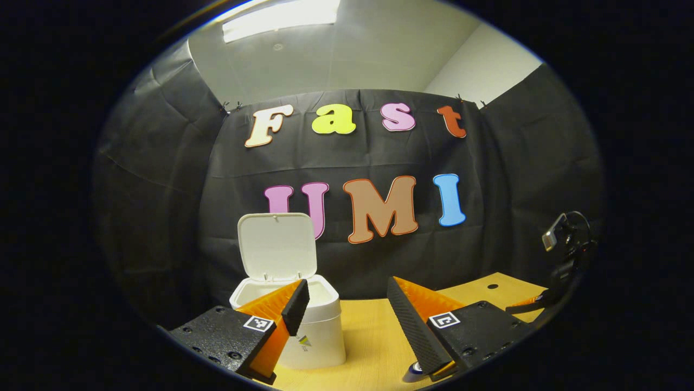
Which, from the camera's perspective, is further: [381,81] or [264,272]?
[381,81]

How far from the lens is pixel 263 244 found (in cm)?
36.5

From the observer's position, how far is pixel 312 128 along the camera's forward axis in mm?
801

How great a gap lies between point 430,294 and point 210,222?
37.51 inches

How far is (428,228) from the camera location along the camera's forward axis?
69.9 cm

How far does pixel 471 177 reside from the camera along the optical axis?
683mm

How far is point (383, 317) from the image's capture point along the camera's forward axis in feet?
1.474

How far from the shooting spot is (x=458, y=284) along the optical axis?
0.613m

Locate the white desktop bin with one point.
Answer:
[311,334]

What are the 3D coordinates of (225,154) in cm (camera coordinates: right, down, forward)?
(-68.2, -27.4, 76.0)

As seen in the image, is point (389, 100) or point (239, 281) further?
point (389, 100)

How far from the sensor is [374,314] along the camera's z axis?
1.575 feet

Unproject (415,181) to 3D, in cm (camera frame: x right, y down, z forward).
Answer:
(31.2, -8.4, 72.8)

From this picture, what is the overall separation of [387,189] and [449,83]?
151.0cm

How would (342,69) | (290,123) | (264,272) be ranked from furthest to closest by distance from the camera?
(342,69)
(290,123)
(264,272)

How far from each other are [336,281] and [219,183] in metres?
0.806

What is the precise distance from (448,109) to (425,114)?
170 millimetres

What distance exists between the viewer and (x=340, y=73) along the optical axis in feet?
4.936
